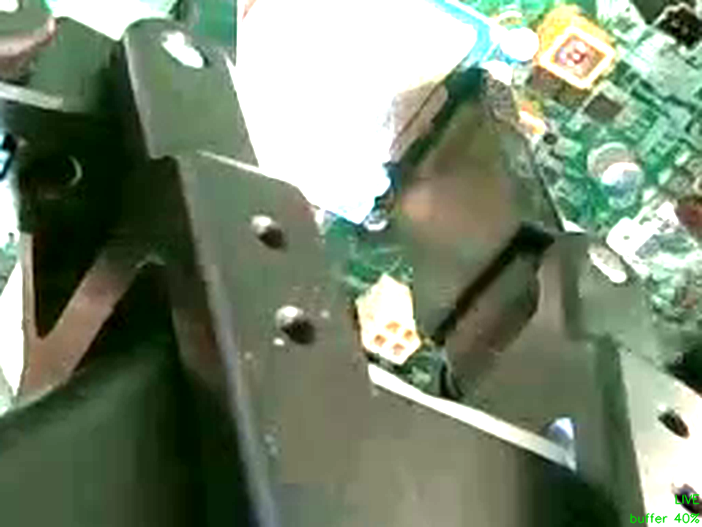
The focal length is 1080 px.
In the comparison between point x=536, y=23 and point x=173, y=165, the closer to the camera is point x=173, y=165.
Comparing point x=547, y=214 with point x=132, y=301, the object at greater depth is point x=547, y=214.
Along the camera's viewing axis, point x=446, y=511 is eight centimetres out.
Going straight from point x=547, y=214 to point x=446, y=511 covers six centimetres.
